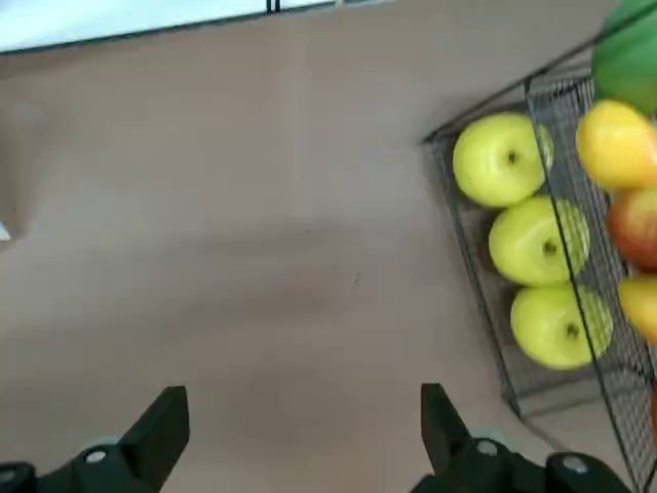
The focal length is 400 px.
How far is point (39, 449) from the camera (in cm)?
64.1
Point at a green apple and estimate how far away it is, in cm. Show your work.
Position in the image: (498, 166)
Edges: (485, 117), (507, 205)
Span in pixels = √((507 - 485)² + (205 - 117)²) = 91 px
Actual span ≈ 10.4 cm
Depth = focal length × actual span / span in pixels = 400 × 10.4 / 91 = 45.7 cm
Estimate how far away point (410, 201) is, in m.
0.558
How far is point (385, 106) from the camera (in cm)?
54.5
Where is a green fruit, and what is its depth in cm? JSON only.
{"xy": [626, 57], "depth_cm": 28.5}
